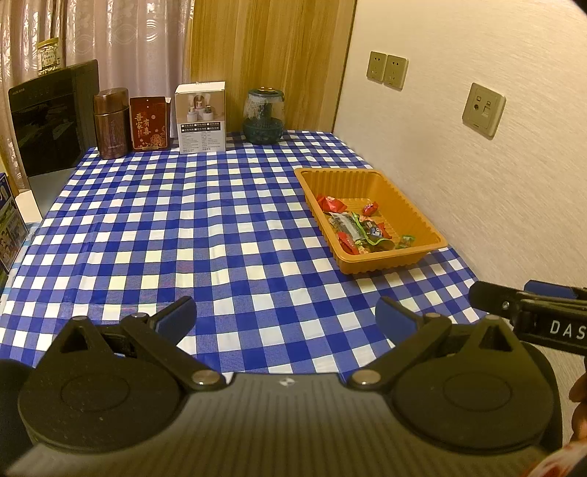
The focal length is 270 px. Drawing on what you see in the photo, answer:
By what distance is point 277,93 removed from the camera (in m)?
0.724

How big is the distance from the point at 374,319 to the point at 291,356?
13.3 cm

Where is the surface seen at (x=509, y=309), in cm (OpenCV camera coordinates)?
(13.9, 4.8, 12.2)

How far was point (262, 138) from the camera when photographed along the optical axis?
77.9cm

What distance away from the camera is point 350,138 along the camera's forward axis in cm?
86.1

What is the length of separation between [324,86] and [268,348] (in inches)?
33.11

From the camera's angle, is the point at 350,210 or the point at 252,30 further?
the point at 252,30

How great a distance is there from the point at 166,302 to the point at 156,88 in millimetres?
1509

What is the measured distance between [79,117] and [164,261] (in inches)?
29.50

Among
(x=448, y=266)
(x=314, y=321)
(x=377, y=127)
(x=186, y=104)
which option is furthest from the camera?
(x=377, y=127)

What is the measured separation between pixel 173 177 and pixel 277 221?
0.295m

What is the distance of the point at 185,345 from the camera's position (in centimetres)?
30.5

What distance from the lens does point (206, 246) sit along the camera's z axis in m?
0.452

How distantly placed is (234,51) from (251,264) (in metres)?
0.651

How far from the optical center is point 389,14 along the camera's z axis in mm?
544

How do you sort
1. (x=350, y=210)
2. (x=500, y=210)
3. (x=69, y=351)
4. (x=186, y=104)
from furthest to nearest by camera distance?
(x=186, y=104)
(x=350, y=210)
(x=500, y=210)
(x=69, y=351)

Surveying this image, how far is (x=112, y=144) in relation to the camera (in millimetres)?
636

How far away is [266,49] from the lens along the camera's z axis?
0.706 metres

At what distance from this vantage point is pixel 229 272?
0.411m

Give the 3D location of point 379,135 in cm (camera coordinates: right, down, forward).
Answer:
(26.8, -27.5, 71.9)

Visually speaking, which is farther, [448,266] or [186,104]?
[186,104]

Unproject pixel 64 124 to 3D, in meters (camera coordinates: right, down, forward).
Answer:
(-0.806, -0.390, 0.697)

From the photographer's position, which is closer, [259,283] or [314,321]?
[314,321]
